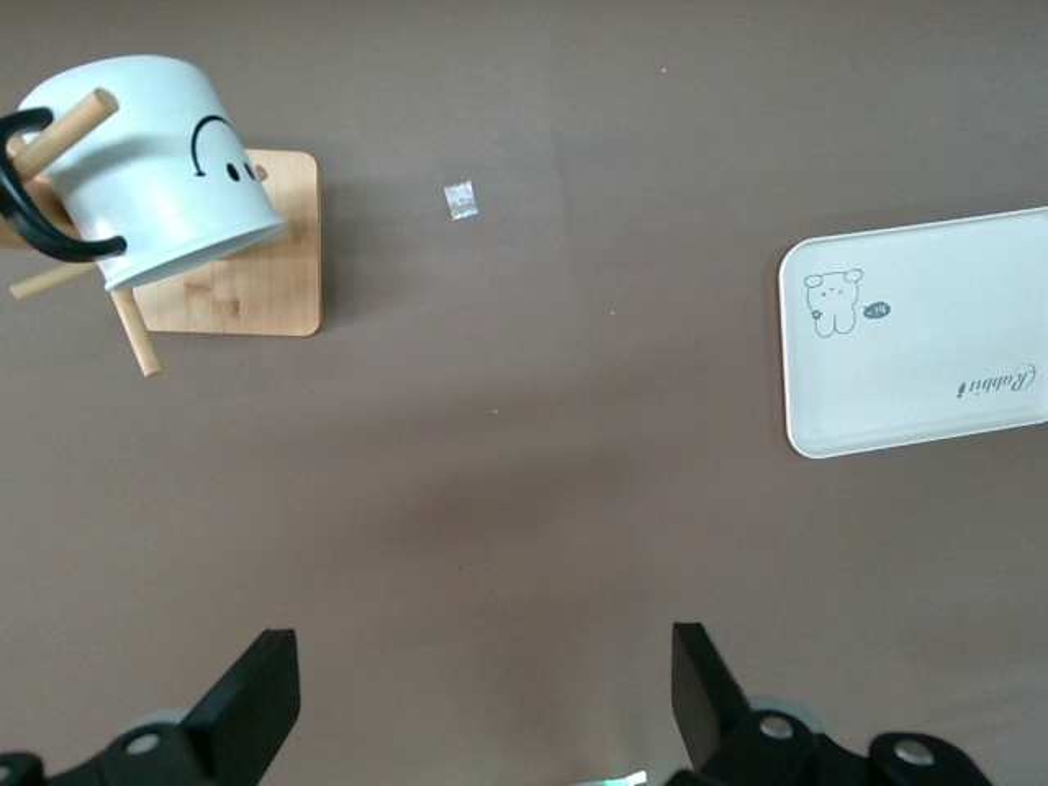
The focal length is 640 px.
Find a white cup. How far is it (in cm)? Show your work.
Pixel: (161, 179)
Endpoints: (65, 206), (226, 121)
Apparent span = √((226 - 65)² + (206 - 121)²) = 182 px
Physical span ≈ 8.4 cm
Depth = focal length · physical span / apparent span = 640 · 8.4 / 182 = 29.5 cm
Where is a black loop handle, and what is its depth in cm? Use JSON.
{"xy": [20, 208], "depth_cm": 25.9}
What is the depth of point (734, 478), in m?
0.648
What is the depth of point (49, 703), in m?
0.631
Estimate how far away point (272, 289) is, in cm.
57.1
